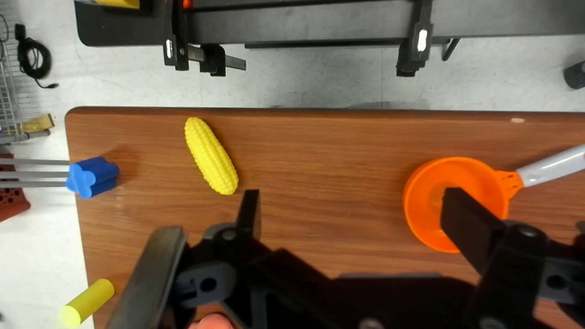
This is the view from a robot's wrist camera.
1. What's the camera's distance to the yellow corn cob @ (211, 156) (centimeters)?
From the lens, the yellow corn cob @ (211, 156) is about 35.0 cm away.
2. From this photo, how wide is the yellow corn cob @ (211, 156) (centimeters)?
A gripper closing on the yellow corn cob @ (211, 156) needs an opening of about 3.3 cm.
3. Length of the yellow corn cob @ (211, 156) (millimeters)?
The longest measurement of the yellow corn cob @ (211, 156) is around 93 mm.
